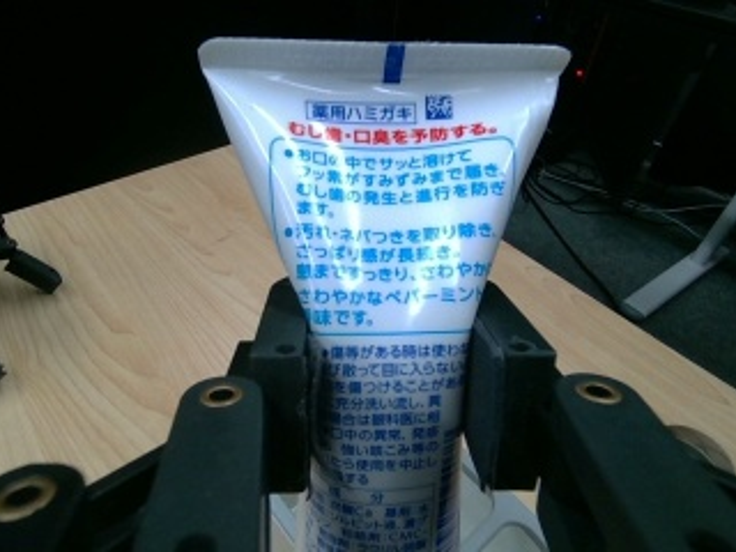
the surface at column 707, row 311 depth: 144.1 cm
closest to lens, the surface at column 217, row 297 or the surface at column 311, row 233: the surface at column 311, row 233
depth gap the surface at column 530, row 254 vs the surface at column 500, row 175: 148.3 cm
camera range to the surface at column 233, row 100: 8.1 cm
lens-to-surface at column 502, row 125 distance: 8.2 cm
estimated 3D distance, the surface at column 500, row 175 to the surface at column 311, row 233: 3.2 cm
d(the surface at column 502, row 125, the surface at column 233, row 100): 4.4 cm
